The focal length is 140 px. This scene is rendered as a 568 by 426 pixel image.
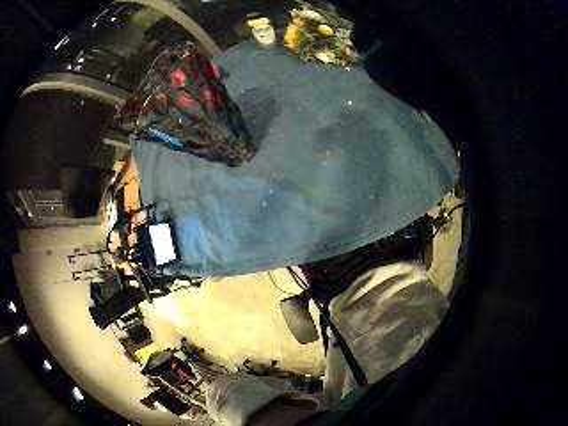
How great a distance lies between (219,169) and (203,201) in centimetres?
9.6

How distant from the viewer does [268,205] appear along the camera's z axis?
296mm

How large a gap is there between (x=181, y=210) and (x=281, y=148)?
1.063ft

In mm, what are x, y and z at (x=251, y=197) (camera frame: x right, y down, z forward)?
(18, -43, 311)

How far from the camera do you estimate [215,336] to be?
5.326 ft

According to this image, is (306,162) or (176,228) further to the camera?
(176,228)

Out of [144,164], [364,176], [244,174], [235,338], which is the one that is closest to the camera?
[364,176]

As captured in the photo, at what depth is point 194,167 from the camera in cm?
36.9

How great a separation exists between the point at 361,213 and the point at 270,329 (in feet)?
5.403

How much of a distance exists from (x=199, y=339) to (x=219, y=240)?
2.622 meters

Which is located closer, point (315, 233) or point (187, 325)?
point (315, 233)

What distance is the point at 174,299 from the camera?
1.956m

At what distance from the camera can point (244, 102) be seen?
0.946ft

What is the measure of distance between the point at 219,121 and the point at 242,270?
0.317 meters

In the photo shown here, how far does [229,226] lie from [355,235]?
11.07 inches

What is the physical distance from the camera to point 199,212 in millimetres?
373

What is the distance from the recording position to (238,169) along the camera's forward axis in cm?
31.6

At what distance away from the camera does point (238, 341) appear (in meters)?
1.447

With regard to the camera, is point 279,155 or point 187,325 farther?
point 187,325

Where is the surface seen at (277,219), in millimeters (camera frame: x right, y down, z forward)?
(74, 5, 291)

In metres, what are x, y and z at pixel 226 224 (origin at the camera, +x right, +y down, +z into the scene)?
(-0.042, 0.018, 0.342)

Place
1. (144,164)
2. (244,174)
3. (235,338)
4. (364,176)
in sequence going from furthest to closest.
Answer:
(235,338)
(144,164)
(244,174)
(364,176)

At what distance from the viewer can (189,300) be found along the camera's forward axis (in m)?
1.790
